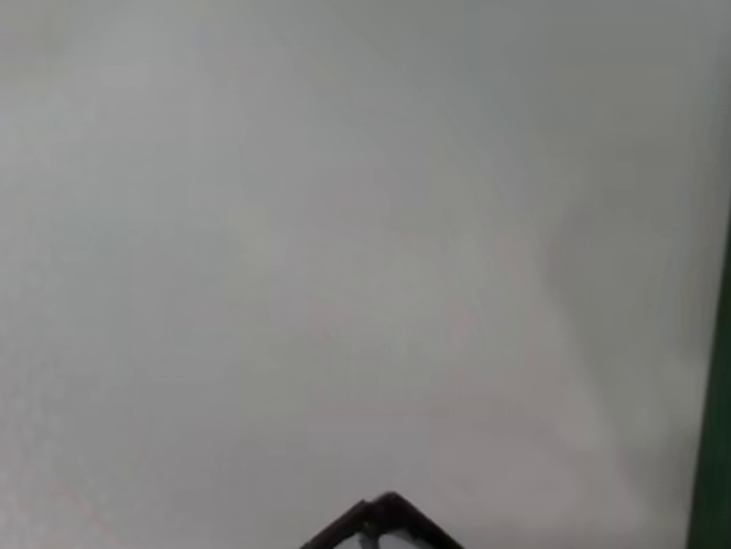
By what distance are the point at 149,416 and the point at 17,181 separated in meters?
0.051

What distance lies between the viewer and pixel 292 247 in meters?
0.234

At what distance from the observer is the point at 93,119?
228mm

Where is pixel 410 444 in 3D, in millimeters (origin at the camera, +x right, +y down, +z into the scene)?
(9, 35, 232)

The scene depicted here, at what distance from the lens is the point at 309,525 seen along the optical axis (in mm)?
222

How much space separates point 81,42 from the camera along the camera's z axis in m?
0.230

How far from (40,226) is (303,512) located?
0.242 ft

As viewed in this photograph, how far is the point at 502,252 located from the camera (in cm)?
24.9

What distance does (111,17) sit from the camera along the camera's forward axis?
0.233 meters

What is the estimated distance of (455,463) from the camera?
0.235 metres

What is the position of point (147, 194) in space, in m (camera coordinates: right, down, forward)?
(-0.043, -0.016, 0.227)

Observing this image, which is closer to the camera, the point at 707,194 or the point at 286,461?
the point at 286,461

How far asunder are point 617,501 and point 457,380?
0.148 feet

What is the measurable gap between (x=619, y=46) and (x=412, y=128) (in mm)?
57

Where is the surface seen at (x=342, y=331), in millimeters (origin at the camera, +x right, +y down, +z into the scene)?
(-5, 12, 234)

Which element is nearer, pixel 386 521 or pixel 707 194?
pixel 386 521

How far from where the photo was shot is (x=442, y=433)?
0.235 metres

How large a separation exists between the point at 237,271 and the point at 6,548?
0.066 metres

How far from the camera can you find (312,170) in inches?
9.42
